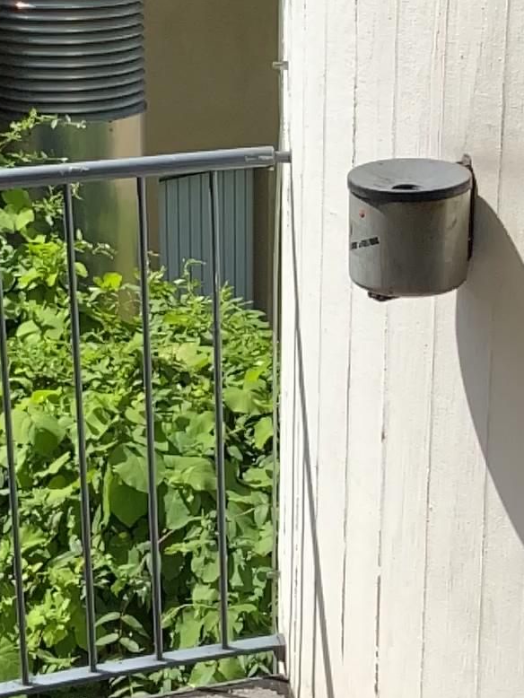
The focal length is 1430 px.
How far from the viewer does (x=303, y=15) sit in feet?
7.07

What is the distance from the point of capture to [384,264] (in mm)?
1787

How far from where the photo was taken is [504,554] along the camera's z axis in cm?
190

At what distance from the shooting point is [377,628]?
2.24 metres

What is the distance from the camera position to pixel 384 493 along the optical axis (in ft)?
7.08

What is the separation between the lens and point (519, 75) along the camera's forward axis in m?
1.70
